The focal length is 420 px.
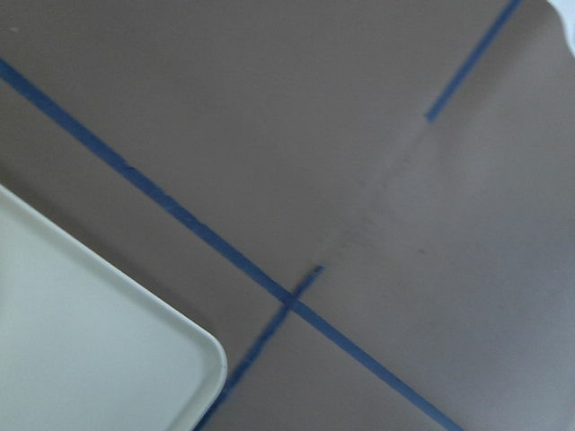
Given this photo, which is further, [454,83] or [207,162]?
[454,83]

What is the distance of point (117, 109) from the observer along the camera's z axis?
29.4 centimetres

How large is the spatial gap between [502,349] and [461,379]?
0.060 metres

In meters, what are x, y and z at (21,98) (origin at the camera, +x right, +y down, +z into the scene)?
(-0.175, -0.078, 0.272)

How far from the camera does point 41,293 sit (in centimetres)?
27.6

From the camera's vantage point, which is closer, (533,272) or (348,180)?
(348,180)

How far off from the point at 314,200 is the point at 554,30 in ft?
1.130

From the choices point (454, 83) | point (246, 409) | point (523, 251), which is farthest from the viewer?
point (523, 251)

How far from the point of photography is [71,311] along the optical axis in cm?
28.3

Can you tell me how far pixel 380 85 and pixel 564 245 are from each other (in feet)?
0.945

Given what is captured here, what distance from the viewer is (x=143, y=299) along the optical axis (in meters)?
0.299

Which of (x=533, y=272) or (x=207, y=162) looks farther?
(x=533, y=272)

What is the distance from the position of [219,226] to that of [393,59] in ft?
0.718

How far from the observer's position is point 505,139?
1.409ft

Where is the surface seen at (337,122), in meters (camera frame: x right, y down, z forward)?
(0.043, -0.081, 0.358)

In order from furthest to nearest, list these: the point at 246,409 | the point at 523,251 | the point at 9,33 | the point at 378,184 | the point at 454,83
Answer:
the point at 523,251 → the point at 454,83 → the point at 378,184 → the point at 246,409 → the point at 9,33

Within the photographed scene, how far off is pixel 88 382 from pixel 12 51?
0.227 m

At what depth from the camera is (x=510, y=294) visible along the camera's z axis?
43.7 centimetres

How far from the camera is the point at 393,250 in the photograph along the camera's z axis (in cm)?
38.2

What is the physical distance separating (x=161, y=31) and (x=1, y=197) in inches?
6.19

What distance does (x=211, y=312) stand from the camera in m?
0.321

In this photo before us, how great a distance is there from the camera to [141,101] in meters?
0.300

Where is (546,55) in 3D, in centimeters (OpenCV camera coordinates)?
(28.1, -17.6, 44.9)
